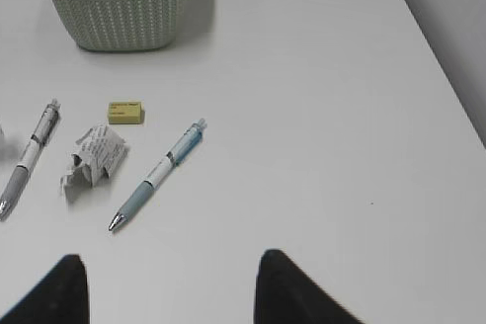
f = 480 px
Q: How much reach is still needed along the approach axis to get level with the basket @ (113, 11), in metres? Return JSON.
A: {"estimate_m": 0.419}
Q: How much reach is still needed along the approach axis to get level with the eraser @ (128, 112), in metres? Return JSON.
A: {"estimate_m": 0.359}
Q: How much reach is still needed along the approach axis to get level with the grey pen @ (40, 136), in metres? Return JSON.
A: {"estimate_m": 0.341}
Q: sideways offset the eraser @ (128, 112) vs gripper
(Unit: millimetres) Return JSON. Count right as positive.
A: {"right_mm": -36}
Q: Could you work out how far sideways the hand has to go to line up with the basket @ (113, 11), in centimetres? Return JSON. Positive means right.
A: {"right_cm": -5.2}
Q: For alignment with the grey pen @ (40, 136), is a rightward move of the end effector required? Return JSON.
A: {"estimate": false}
